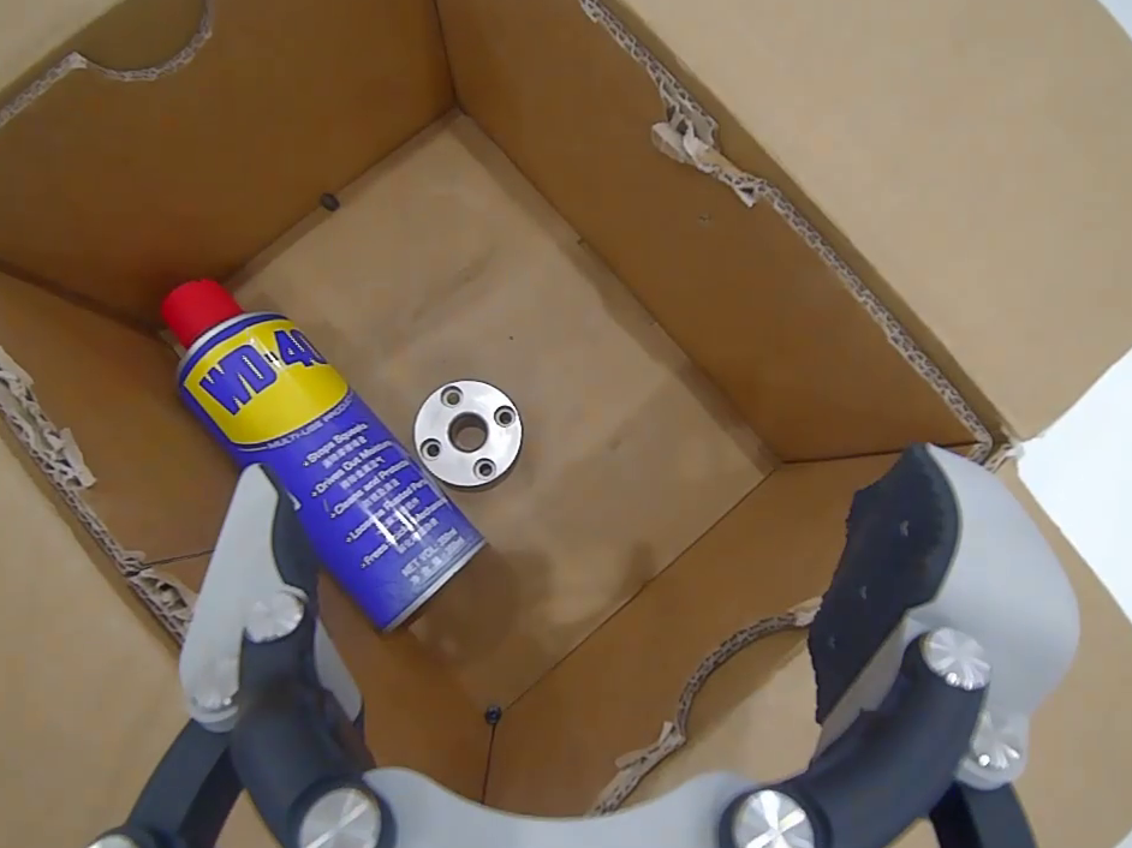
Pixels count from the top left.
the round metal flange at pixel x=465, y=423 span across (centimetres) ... 5.6
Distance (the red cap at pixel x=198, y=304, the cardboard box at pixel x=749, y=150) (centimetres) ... 25.9
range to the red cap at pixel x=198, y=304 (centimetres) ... 27.6
